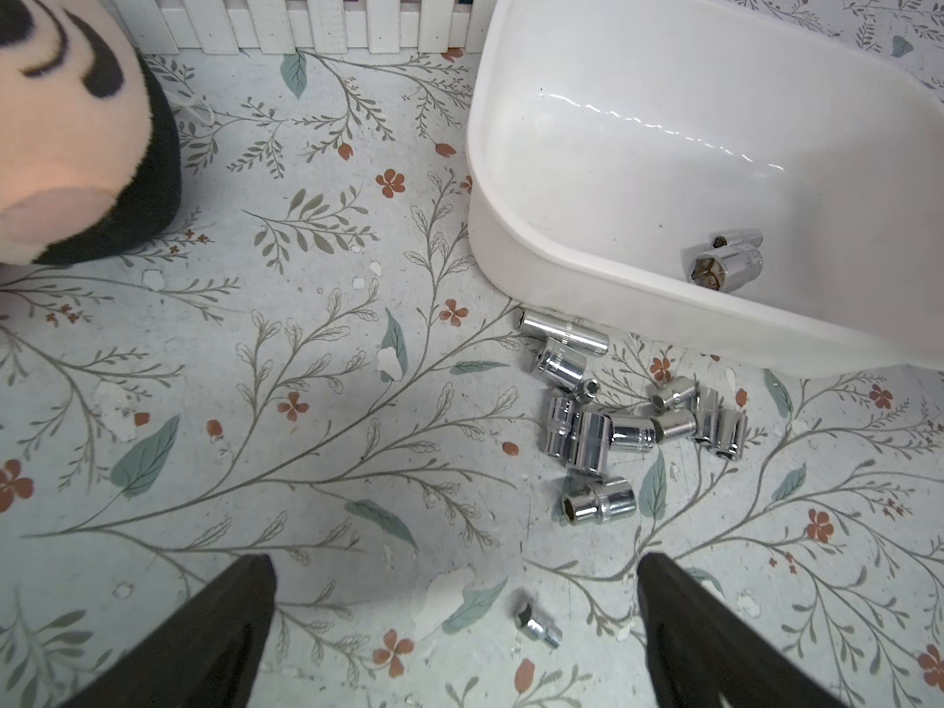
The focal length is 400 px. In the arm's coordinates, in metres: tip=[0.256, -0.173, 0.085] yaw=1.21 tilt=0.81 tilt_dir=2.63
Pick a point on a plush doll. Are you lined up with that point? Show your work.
Plush doll: at (52, 151)
Going straight down, the gripper lands at: (437, 539)
Gap right in the image ≈ -0.125 m
Gap up in the image ≈ 0.110 m
Image right, in the arm's axes = (cos(yaw), sin(yaw)) = (cos(1.21), sin(1.21)) = (0.353, 0.936)
Image up, in the arm's axes = (-sin(yaw), cos(yaw)) = (-0.936, 0.353)
Move = gap right · image right + gap up · image up = -0.125 · (0.353, 0.936) + 0.110 · (-0.936, 0.353) = (-0.147, -0.078) m
Goal = tip + move = (0.256, -0.173) + (-0.147, -0.078) = (0.109, -0.251) m
Length of the move = √((-0.147)² + (-0.078)²) = 0.166 m
Lined up (within 0.02 m)? 0.166 ≥ 0.02, so no
